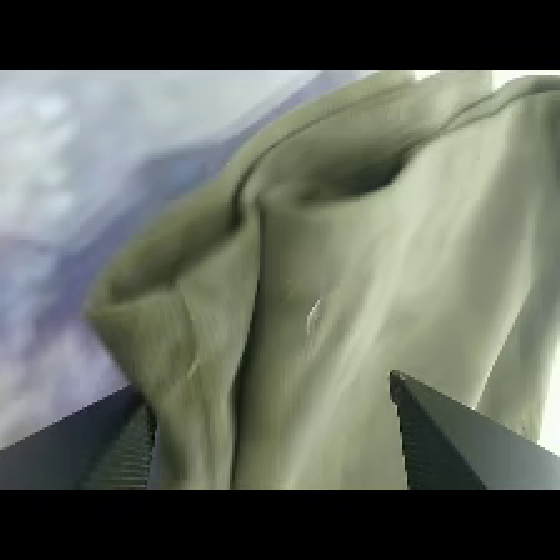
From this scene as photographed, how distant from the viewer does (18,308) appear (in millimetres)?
137

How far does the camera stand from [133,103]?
5.76 inches

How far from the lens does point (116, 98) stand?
0.143 metres

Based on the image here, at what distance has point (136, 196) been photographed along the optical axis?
0.500ft

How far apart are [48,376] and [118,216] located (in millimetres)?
43

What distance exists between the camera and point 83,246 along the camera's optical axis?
0.476 feet

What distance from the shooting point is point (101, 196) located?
0.477 ft

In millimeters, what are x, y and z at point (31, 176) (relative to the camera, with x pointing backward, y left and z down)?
(-132, 51, -25)

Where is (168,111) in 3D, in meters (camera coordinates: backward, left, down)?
(-0.154, 0.024, -0.046)

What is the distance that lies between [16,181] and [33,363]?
0.043 metres

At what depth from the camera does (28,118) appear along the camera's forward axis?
129 mm

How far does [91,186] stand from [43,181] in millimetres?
12

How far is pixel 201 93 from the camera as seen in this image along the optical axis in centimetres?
16.0

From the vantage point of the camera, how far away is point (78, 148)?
13.9 cm

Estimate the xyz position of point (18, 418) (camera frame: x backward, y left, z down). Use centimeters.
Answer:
(-14.2, 5.7, 3.1)
